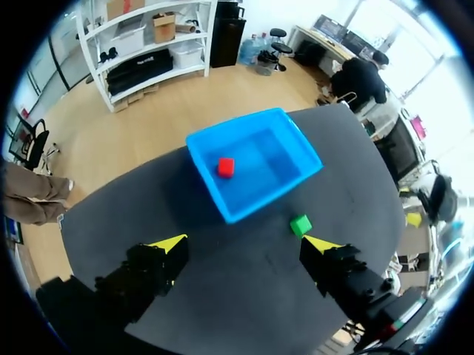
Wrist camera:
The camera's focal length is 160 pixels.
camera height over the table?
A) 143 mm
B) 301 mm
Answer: B
